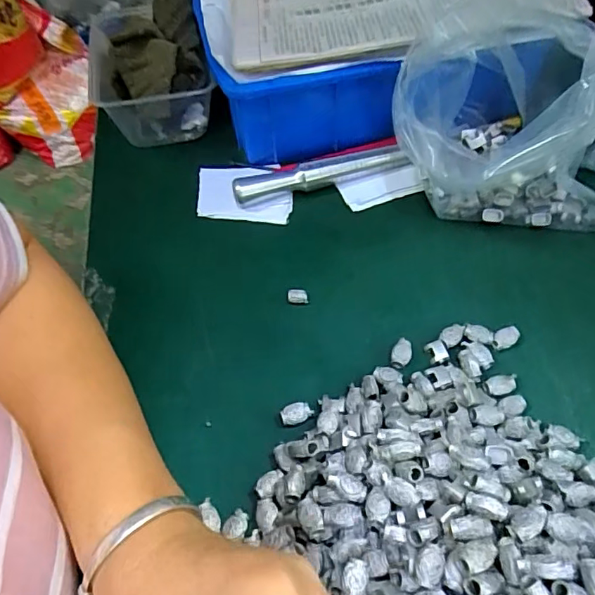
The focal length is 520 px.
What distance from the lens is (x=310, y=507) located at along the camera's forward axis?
27.6 cm

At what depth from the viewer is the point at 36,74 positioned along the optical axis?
187.9 cm

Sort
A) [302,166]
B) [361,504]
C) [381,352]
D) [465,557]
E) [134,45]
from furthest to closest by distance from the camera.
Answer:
[134,45], [302,166], [381,352], [361,504], [465,557]

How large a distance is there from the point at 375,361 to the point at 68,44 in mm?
2201

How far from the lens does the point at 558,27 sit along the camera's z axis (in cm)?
32.9

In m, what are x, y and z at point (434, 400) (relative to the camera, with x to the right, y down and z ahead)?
(0.084, 0.063, 0.317)

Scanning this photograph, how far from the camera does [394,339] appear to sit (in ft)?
1.160

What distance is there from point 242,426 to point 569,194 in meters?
0.304

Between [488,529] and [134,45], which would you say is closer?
[488,529]

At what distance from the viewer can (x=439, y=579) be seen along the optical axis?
0.238 meters

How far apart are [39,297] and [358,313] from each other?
0.205 meters

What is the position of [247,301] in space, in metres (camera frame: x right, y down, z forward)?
(-0.038, 0.003, 0.394)

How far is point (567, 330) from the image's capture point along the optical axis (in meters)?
0.359

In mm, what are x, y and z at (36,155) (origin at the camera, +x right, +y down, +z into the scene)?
(-900, -492, 1791)

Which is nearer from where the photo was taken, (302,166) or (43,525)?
(43,525)

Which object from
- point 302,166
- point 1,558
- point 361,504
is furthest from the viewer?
point 302,166

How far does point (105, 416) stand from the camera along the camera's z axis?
24.1 cm

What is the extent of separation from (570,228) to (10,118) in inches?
73.47

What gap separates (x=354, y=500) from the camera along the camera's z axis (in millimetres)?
273

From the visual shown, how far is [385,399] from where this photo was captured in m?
0.314

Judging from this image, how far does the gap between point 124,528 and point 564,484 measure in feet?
0.729

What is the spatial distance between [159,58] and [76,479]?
398 millimetres

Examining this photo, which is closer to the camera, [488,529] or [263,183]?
[488,529]
